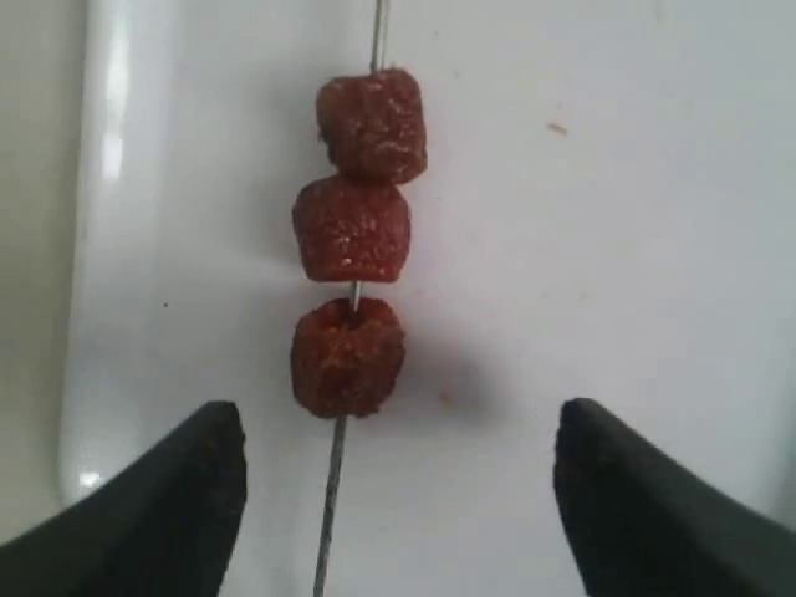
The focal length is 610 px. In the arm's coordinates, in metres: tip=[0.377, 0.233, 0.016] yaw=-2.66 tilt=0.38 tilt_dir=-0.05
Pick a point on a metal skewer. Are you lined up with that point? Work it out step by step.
Metal skewer: pixel (327, 540)
Spot straight below the gripper: (440, 394)
Offset right in the image ~ -0.028 m
Offset up in the image ~ -0.042 m
Image right, in the arm's axes = (cos(yaw), sin(yaw)) = (cos(-2.66), sin(-2.66)) = (-0.886, -0.463)
Image up, in the arm's axes = (-sin(yaw), cos(yaw)) = (0.463, -0.886)
Move = offset right * image right + offset up * image up = -0.028 * (-0.886, -0.463) + (-0.042) * (0.463, -0.886) = (0.005, 0.050) m
Target = tip + move = (0.377, 0.233) + (0.005, 0.050) = (0.382, 0.283) m
Distance to move = sqrt(0.005**2 + 0.050**2) = 0.050 m
Lined up (within 0.02 m)? 0.050 >= 0.02, so no
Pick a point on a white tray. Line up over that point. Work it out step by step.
White tray: pixel (606, 261)
Spot straight below the gripper: (440, 394)
Offset right in the image ~ 0.035 m
Offset up in the image ~ 0.035 m
Image right, in the arm's axes = (cos(yaw), sin(yaw)) = (cos(-2.66), sin(-2.66)) = (-0.886, -0.463)
Image up, in the arm's axes = (-sin(yaw), cos(yaw)) = (0.463, -0.886)
Move = offset right * image right + offset up * image up = 0.035 * (-0.886, -0.463) + 0.035 * (0.463, -0.886) = (-0.015, -0.047) m
Target = tip + move = (0.377, 0.233) + (-0.015, -0.047) = (0.362, 0.186) m
Distance to move = sqrt((-0.015)**2 + (-0.047)**2) = 0.049 m
Lined up to begin with (within 0.02 m)? 0.049 >= 0.02, so no
